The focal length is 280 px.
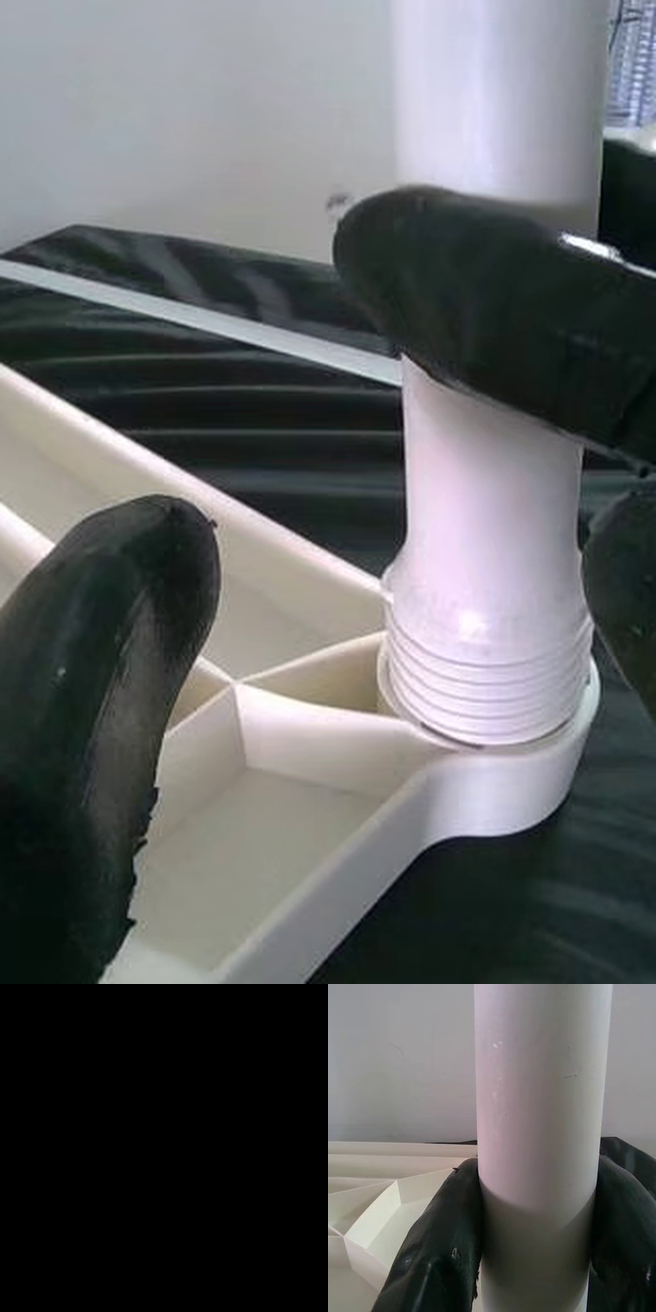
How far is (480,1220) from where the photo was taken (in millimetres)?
73

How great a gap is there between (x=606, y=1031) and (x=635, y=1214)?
4.3cm

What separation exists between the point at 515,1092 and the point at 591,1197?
33mm

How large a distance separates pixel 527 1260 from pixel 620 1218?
0.026 meters

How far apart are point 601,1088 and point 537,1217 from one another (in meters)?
0.035

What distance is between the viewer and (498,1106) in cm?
6.5

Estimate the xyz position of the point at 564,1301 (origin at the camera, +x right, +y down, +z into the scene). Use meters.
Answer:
(0.020, 0.042, 0.074)

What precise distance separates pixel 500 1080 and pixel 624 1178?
3.9cm

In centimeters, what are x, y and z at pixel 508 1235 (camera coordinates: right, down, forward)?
(0.4, 2.2, 7.1)

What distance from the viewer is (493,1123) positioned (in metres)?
0.067

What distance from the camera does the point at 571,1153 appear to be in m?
0.064

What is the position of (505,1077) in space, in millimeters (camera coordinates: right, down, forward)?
(3, -16, 62)

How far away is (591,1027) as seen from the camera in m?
0.059

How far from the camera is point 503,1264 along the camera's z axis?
75 mm

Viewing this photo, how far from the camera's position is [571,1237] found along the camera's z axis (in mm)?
69

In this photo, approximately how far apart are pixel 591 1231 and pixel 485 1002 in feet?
0.208

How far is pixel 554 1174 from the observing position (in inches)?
2.53

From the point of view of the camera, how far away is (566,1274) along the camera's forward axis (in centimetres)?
7.1
